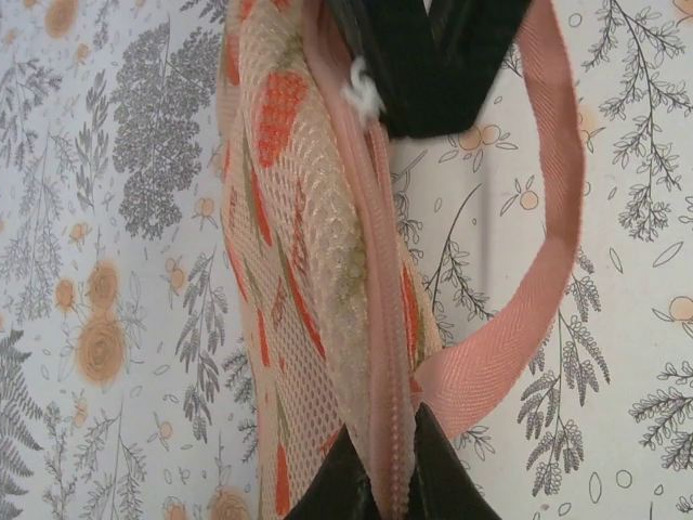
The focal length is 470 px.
Pixel (629, 120) is how far from the camera?
0.186 meters.
Tell me the distance from the viewpoint to pixel (606, 488).
0.172 meters.
Verify: pixel (295, 79) has smaller depth from the camera than pixel (172, 432). (Y/N)
Y.
